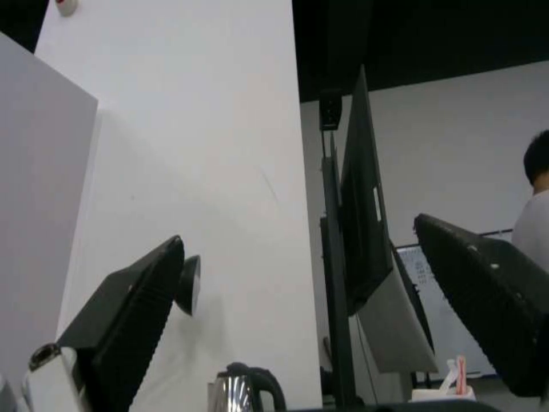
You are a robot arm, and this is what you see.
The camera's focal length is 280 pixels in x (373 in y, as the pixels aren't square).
In terms of depth, which comes first from the camera: pixel <256, 258> or pixel <184, 125>?
Answer: pixel <256, 258>
What's the as-the-crow-flies distance from pixel <106, 64> to pixel <256, 258> in centimeters? Digits only.
Answer: 89.6
Pixel <434, 194> vs pixel <50, 101>: how much deeper into the scene is the first in centimeters? Digits only.
Answer: 188.5
I'm trying to tell which is farther from the camera, pixel <44, 282> or pixel <411, 206>.
Answer: pixel <411, 206>
What's the distance from my viewpoint to pixel <106, 64> in centimeters? Digits only.
Answer: 112.7
Estimate the real-world distance between pixel <50, 101> and pixel <411, 206>. In centimeters, please. Digits only.
Answer: 284.9
